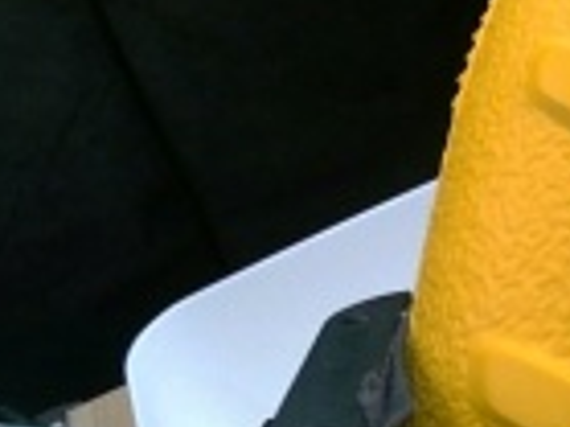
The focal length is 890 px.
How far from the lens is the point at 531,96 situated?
7.7 cm

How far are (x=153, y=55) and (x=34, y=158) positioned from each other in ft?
0.690

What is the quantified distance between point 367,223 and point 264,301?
5.3cm

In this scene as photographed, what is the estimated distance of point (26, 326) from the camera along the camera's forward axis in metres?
1.400

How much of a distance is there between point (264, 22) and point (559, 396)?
132.1 cm

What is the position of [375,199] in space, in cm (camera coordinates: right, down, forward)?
(15.1, -2.4, 149.3)

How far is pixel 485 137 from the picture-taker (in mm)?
81

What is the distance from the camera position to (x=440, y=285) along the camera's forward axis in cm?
8.1

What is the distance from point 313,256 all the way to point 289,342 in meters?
0.039

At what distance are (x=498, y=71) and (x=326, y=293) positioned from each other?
305mm

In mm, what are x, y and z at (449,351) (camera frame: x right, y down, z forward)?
(14, 12, 78)

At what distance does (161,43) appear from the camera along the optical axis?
1333mm

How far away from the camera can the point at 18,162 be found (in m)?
1.329

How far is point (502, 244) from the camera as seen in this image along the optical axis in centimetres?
7.6

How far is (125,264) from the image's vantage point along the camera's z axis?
141.5cm

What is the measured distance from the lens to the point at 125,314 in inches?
56.62

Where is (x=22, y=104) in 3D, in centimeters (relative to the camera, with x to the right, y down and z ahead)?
(-32.7, -13.6, 131.0)

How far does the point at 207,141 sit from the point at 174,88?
0.088m
